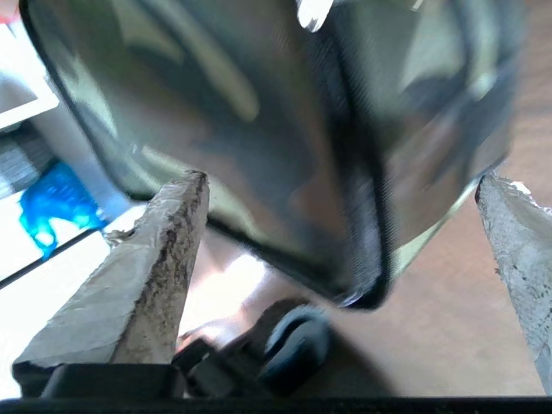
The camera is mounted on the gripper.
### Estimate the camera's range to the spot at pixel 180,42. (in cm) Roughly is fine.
It's roughly 19 centimetres from the lens.

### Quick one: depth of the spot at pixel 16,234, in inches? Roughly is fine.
Close to 67 inches.

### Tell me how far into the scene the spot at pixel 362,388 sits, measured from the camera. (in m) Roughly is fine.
Approximately 0.61 metres.

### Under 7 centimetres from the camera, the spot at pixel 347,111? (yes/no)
No

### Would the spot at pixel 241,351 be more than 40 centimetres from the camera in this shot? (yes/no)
Yes

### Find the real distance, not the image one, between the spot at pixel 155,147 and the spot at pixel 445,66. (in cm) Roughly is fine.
approx 20 centimetres

